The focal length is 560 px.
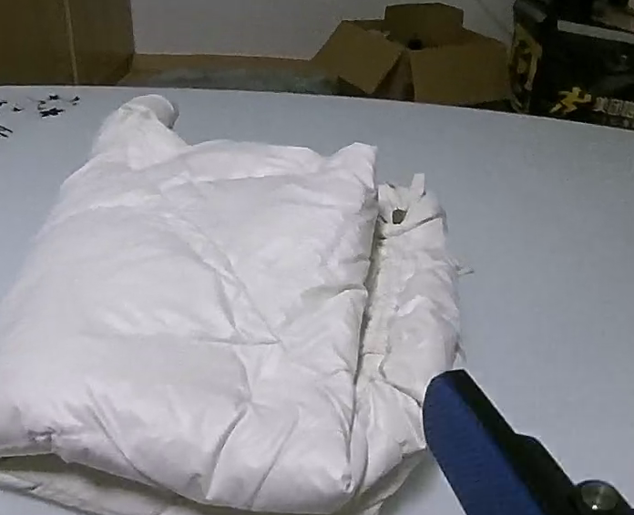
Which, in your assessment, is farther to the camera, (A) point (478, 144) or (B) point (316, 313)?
(A) point (478, 144)

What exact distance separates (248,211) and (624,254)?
42.5 centimetres

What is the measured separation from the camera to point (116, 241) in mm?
287

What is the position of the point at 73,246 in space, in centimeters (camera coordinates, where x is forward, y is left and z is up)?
(28.3, 13.1, 0.5)

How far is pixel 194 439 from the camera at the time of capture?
207 millimetres

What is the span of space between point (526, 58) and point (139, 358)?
6.055 ft

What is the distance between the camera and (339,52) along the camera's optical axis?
5.211 ft

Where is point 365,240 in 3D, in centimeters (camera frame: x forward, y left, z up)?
(30.9, -2.7, 0.9)

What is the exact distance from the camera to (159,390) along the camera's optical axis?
0.216 meters

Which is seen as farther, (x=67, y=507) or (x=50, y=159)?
(x=50, y=159)

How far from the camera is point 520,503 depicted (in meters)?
0.085

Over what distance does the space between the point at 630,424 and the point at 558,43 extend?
151.4cm

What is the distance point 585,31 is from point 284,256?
5.443 ft

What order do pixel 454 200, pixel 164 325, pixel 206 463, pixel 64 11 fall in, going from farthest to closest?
pixel 64 11, pixel 454 200, pixel 164 325, pixel 206 463

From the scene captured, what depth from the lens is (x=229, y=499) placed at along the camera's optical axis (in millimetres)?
211

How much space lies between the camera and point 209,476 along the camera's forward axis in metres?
0.208

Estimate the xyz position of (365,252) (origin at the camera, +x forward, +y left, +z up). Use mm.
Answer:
(305, -27, 3)

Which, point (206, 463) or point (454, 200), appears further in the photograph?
point (454, 200)

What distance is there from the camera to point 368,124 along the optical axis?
2.402 feet

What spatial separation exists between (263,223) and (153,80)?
1.806 metres

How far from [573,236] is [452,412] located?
505 millimetres

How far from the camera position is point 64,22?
4.606ft

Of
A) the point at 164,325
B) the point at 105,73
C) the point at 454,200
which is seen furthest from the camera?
the point at 105,73
